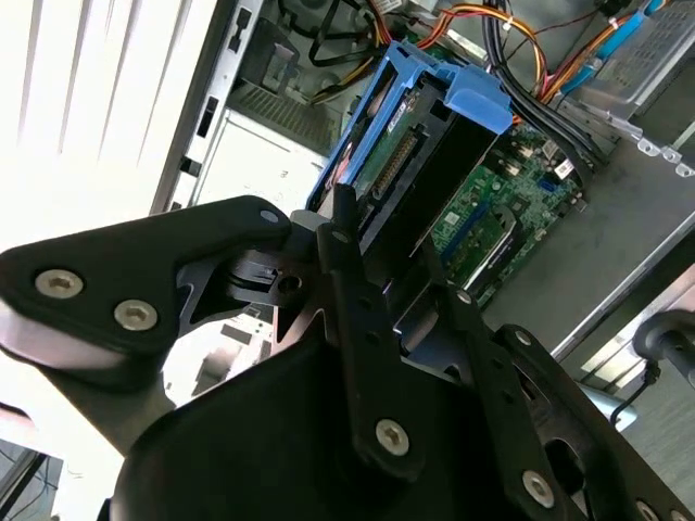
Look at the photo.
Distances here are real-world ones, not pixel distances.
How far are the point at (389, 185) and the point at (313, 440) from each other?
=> 8.9 cm
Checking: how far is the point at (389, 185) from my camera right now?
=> 13.7 cm
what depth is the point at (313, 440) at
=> 6.7 cm
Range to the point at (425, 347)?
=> 11.9 cm
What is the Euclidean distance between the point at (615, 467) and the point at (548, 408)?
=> 1.9 cm
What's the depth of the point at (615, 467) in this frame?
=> 8.5 cm
